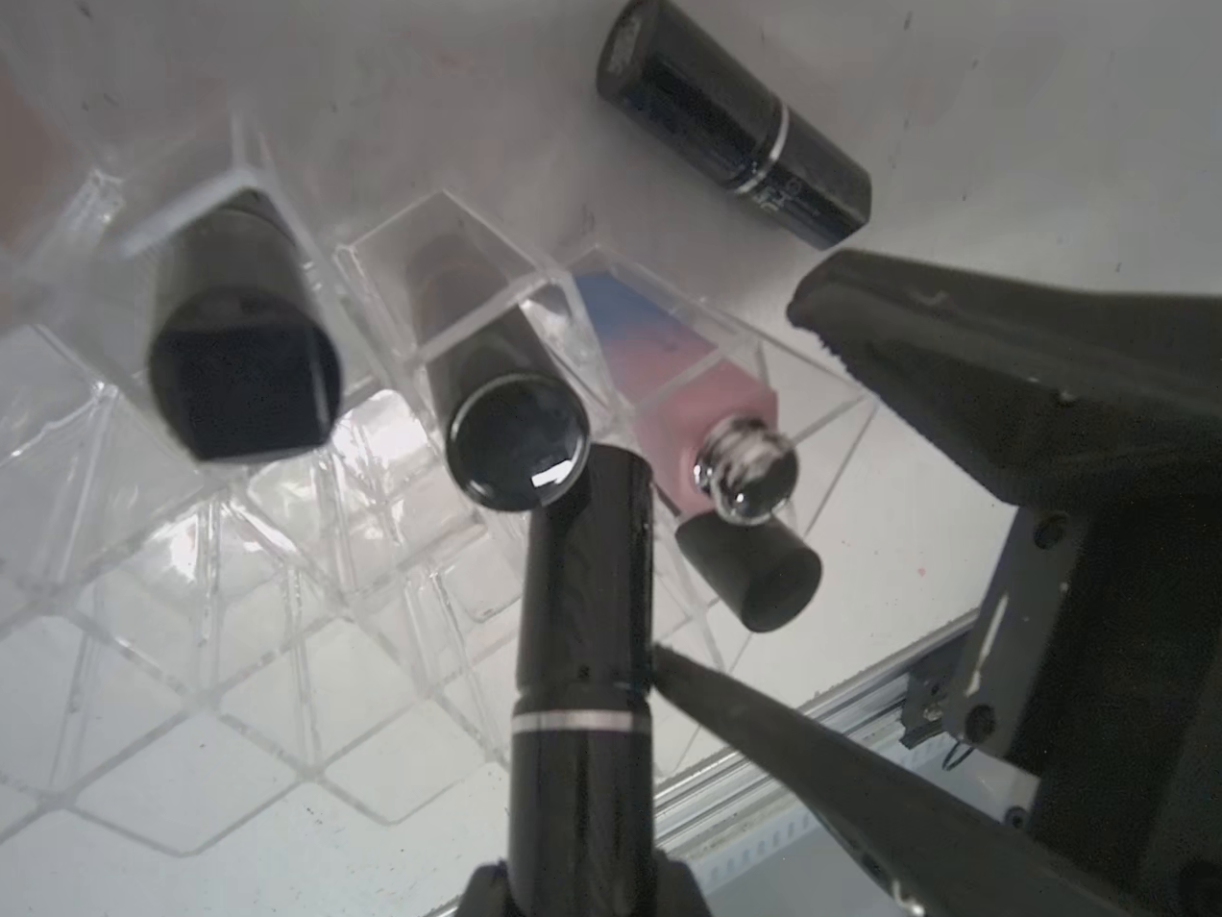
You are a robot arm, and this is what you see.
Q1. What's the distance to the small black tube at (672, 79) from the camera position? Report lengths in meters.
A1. Close to 0.137 meters.

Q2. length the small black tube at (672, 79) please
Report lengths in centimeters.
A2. 7.7 centimeters or so.

